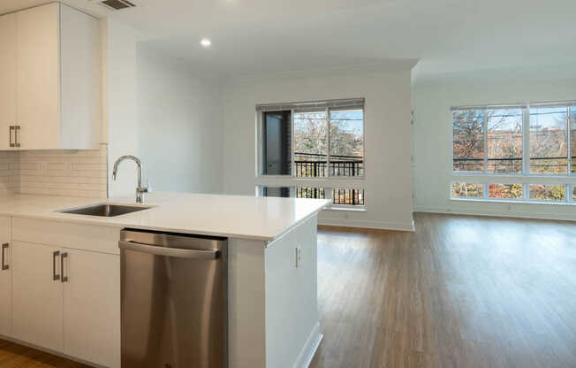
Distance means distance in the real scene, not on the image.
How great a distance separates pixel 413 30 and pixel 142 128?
3.56 m

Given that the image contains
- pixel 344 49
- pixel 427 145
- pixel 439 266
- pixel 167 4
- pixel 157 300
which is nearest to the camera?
pixel 157 300

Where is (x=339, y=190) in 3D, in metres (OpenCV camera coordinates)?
(0.94, 0.12, 5.97)

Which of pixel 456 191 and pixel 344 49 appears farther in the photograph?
pixel 456 191

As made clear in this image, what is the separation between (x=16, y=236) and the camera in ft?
6.44

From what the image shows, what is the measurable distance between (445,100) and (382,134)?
2337mm

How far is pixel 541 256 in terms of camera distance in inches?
155

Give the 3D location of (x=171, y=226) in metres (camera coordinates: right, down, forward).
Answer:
(-0.53, 0.20, 1.50)

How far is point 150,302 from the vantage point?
5.09ft

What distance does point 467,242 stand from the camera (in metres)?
4.56

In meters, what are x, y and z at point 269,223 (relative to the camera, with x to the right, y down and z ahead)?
(-0.09, 0.19, 1.55)

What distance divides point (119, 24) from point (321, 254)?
10.2 ft

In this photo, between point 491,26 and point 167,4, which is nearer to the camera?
point 167,4

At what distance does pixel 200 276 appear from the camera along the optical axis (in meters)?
1.44

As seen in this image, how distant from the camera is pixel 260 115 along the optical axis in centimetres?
621

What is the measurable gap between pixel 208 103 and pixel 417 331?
16.1ft

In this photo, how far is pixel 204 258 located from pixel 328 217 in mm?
4575

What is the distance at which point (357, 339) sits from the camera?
7.07 feet

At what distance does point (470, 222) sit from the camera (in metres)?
5.93

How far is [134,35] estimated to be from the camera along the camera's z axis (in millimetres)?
2877

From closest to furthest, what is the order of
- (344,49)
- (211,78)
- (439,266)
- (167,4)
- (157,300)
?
(157,300) → (167,4) → (439,266) → (344,49) → (211,78)

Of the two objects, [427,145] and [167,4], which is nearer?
[167,4]

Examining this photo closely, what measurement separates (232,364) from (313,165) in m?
4.78
